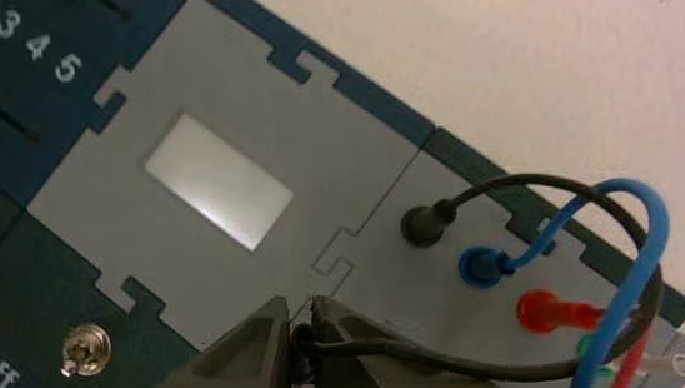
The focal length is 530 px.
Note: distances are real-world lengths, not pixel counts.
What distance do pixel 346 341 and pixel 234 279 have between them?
0.261 ft

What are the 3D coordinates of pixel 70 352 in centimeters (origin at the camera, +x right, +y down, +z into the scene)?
(-9.0, 5.3, 16.3)

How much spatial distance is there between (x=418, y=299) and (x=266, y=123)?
0.257 feet

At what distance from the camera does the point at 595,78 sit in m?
0.286

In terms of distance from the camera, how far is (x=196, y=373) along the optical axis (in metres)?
0.086

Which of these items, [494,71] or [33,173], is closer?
[33,173]

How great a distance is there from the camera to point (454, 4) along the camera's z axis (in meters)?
0.289

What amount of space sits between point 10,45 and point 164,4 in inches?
2.33

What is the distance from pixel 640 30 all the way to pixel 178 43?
0.231m

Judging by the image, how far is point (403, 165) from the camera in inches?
7.25

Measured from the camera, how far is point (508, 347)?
17.6cm

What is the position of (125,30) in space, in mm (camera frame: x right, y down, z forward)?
(-79, -59, 187)

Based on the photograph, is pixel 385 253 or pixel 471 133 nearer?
pixel 385 253

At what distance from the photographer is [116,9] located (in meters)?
0.188

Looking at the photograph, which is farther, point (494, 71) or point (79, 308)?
point (494, 71)

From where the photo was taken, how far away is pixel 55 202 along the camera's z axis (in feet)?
0.575

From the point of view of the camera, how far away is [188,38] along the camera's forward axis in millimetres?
188

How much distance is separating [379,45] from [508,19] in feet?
0.216

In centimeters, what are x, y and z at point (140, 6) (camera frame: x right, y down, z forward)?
(-7.3, -6.8, 18.8)

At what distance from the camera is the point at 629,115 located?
0.283m

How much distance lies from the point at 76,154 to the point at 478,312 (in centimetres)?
14.7
